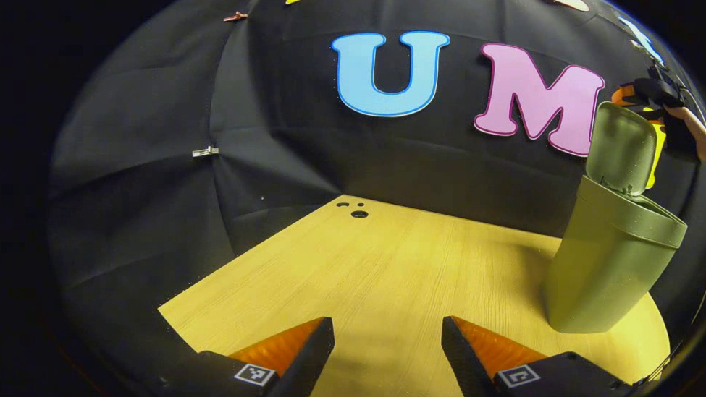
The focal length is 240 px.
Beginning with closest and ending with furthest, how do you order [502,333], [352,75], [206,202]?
1. [502,333]
2. [352,75]
3. [206,202]

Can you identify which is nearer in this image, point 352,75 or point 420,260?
point 420,260

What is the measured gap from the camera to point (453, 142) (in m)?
0.586

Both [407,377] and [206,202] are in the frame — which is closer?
[407,377]

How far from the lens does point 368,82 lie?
23.46 inches

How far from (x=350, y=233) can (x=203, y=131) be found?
2.124 feet

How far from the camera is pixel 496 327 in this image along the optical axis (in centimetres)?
27.9

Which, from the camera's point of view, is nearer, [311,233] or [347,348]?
[347,348]

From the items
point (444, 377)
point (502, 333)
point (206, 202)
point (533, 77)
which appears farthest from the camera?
point (206, 202)

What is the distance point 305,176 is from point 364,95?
39.4cm

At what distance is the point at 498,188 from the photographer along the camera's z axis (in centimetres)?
58.4

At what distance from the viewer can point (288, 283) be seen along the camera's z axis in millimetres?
418

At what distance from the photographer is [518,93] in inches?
16.66

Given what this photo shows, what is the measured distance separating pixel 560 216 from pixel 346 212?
716 millimetres

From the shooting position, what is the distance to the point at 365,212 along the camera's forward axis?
779 millimetres

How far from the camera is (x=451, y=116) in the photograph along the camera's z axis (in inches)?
21.74

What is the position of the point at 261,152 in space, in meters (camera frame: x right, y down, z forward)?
(-0.349, -0.200, 0.821)

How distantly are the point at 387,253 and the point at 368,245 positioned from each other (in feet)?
0.188

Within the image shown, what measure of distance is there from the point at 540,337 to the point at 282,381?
1.394 feet

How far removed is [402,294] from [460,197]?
41.6 centimetres

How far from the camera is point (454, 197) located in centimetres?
66.8

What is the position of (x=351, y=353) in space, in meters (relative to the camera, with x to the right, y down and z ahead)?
(-0.011, 0.251, 0.262)

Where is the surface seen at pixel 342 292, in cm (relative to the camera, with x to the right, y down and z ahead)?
(-2.5, 19.8, 40.0)
